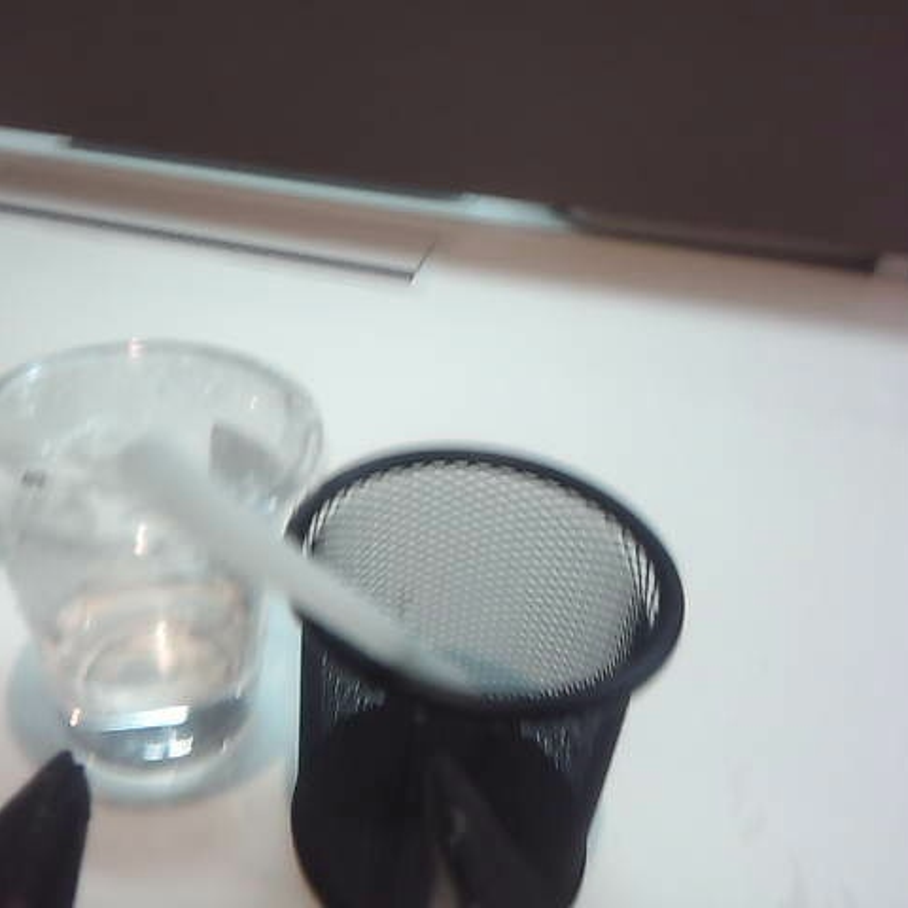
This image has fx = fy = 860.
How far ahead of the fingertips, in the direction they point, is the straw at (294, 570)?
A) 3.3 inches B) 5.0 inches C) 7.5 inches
A) 3.3 inches
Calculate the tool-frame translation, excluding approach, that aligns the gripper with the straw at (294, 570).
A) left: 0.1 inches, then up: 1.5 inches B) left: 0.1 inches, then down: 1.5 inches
B) left: 0.1 inches, then down: 1.5 inches
